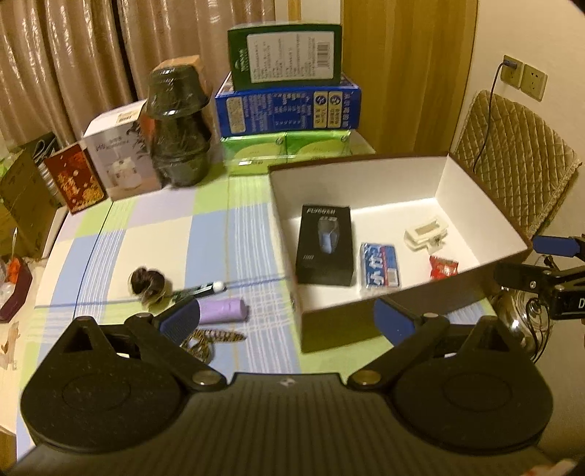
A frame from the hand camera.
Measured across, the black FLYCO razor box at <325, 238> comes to 3.1 in.
